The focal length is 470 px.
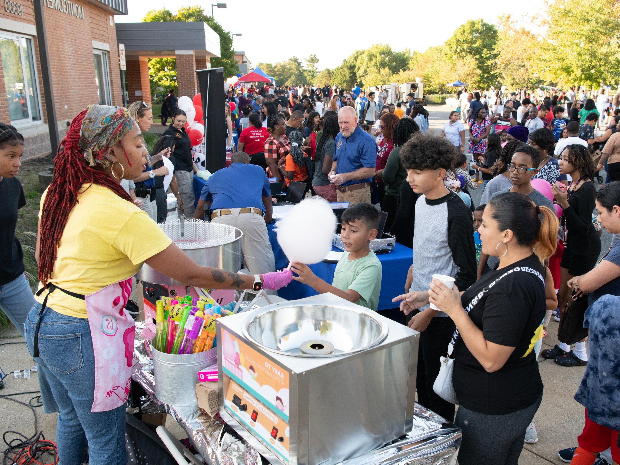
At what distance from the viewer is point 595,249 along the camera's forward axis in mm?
3844

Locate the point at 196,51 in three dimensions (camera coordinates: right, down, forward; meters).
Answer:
(-5.93, -9.50, 24.66)

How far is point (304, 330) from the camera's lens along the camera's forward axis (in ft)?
5.90

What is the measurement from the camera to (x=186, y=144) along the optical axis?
22.0ft

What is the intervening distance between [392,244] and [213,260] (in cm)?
185

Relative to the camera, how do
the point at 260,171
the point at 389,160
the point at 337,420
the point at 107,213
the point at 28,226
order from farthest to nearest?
the point at 28,226 → the point at 389,160 → the point at 260,171 → the point at 107,213 → the point at 337,420

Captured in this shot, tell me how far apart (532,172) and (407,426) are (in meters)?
2.48

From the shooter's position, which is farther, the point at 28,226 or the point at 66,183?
the point at 28,226

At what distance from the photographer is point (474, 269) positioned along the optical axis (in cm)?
240

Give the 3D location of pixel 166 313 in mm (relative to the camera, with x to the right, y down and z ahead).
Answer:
(-633, 356, 2075)

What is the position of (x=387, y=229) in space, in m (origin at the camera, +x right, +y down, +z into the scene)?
(0.95, -0.04, 5.73)

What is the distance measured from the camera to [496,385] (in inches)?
68.0

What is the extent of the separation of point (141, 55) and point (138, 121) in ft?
73.4

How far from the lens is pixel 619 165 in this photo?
8.42 m

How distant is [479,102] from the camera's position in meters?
14.6

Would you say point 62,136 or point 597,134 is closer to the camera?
point 62,136

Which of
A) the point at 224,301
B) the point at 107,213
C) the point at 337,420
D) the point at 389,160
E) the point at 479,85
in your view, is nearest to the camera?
the point at 337,420

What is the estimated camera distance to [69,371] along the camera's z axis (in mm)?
1788

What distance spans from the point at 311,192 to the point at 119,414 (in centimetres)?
684

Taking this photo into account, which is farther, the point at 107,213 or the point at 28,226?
the point at 28,226

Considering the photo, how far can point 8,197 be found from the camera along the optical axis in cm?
294

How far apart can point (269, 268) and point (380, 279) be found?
2.23 meters

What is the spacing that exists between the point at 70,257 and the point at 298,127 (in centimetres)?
728
